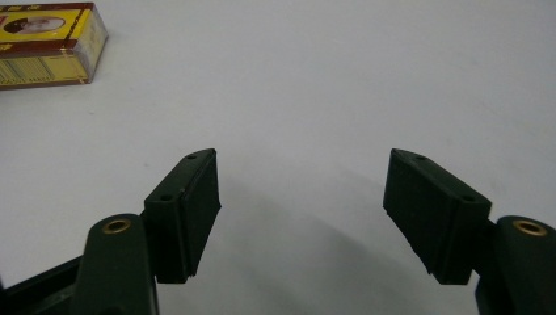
**Question:** What's the depth of the box at [46, 42] in this frame?
**Answer:** Depth: 6.2 inches.

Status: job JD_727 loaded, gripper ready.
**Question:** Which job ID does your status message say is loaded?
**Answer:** JD_727

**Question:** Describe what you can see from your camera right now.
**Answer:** I'm looking at a plain, pale surface with two dark gripper fingers reaching in from the bottom, spread apart with nothing between them. In the top left corner there is a small yellow and dark red box, partly cut off by the edge of the view. A soft shadow falls on the surface around the gripper.

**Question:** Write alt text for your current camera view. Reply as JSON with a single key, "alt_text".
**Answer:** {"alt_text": "Open dark gripper fingers above a pale surface, with a yellow and dark red box at the upper left."}

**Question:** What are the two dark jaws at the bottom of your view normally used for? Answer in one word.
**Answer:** Gripping

